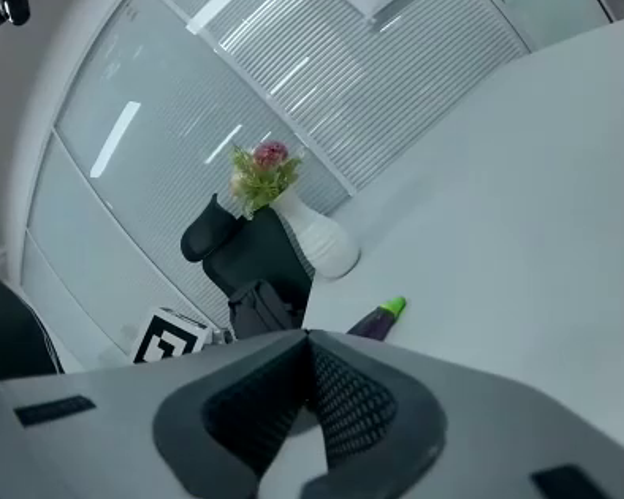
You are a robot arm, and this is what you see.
In this image, the depth of pixel [361, 40] is roughly seventy-four centimetres.
Between pixel [468, 176] and pixel [526, 298], the nearer to the camera turns out to be pixel [526, 298].
The z-distance from the camera to pixel [176, 79] is eighty-seven centimetres.
In this photo, of pixel [190, 194] and pixel [217, 110], the more distant one is pixel [190, 194].
From the lens, pixel [333, 265] is about forty-seven centimetres away.
A string stretched from pixel [361, 40] to pixel [176, 79] would measure eighty-seven centimetres.
